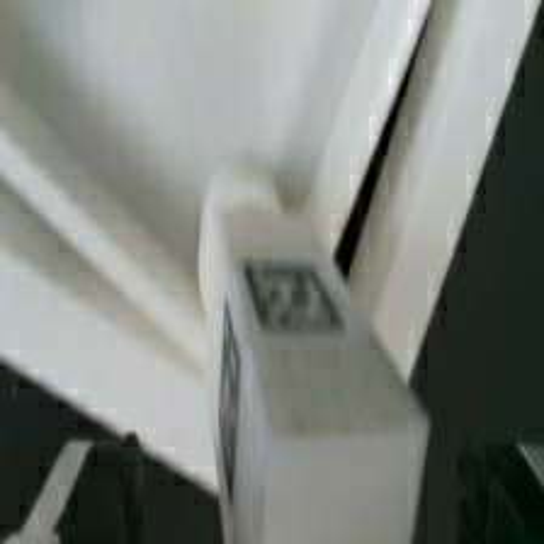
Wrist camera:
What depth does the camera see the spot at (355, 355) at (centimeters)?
around 8.8 centimeters
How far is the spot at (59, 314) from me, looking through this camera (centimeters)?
around 12.8 centimeters
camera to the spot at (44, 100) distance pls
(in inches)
around 5.5 inches
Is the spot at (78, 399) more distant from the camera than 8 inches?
nope
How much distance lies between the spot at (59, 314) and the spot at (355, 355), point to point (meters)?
around 0.099 meters
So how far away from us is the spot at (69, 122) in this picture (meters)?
around 0.142 meters
